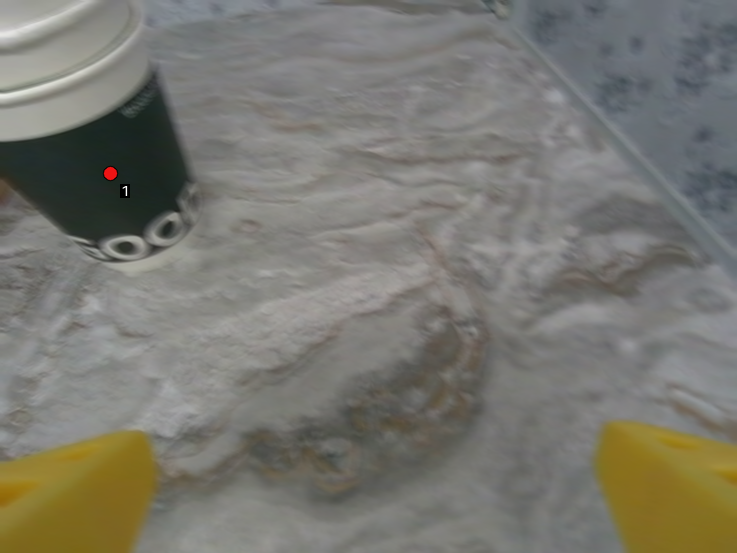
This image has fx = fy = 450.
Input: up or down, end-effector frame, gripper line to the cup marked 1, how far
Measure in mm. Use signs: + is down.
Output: -33
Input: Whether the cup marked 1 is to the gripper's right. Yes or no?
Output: no
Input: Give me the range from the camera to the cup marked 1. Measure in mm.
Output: 182
